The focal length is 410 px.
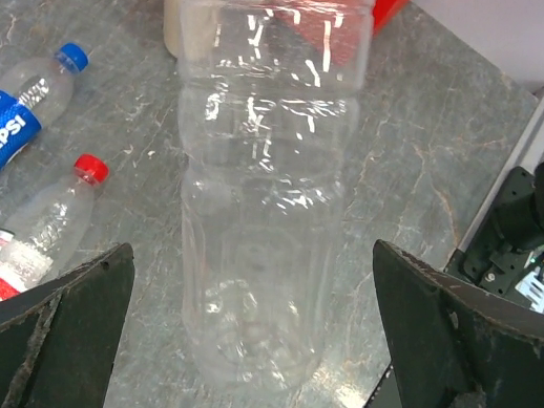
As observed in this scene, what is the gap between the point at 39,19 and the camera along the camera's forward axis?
0.489 metres

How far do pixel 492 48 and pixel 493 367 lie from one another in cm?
75.7

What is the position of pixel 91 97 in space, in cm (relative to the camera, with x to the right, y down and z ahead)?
(-21.0, -12.5, 46.9)

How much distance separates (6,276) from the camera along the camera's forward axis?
32.7cm

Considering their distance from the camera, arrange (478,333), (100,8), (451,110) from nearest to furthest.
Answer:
(478,333) → (100,8) → (451,110)

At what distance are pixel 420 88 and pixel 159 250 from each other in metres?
0.439

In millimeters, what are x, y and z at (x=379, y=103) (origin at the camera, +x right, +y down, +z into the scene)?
(149, -140, 576)

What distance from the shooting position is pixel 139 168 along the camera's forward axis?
45.3 centimetres

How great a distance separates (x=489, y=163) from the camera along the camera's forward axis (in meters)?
0.588

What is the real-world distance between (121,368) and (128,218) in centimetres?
14.8

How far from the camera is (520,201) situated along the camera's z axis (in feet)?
1.652

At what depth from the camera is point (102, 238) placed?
416 mm

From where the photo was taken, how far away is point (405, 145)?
560mm

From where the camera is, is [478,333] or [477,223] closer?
[478,333]

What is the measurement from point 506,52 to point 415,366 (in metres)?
0.735

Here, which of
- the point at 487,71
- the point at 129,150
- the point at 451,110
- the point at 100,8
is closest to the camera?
the point at 129,150

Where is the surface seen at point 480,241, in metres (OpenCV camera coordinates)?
(0.261, 0.047, 0.523)

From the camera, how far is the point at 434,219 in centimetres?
52.8

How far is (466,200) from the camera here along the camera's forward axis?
0.553 meters

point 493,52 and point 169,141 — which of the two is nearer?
point 169,141

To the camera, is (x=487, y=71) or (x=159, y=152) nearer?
(x=159, y=152)

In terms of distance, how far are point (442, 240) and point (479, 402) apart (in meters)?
0.470

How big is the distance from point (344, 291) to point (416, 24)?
17.88 inches
